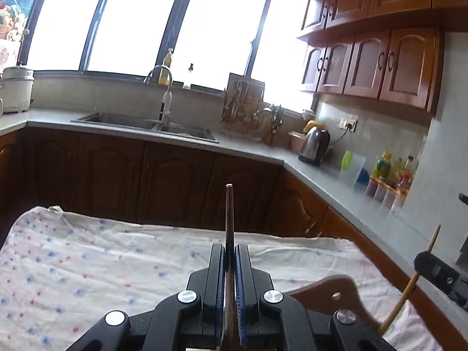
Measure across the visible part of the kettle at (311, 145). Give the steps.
Physical size ~ 14.0 cm
Endpoints: (303, 142), (326, 151)
Size in pixels = sqrt((326 - 303)**2 + (151 - 142)**2) = 25 px
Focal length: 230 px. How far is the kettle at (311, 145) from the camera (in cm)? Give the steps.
Depth = focal length * physical size / size in pixels = 230 * 14.0 / 25 = 128.8 cm
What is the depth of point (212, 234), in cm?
41.6
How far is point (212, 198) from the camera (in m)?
1.19
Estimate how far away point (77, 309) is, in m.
0.20
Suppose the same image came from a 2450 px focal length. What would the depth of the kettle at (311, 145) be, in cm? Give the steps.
Depth = focal length * physical size / size in pixels = 2450 * 14.0 / 25 = 1372.0 cm
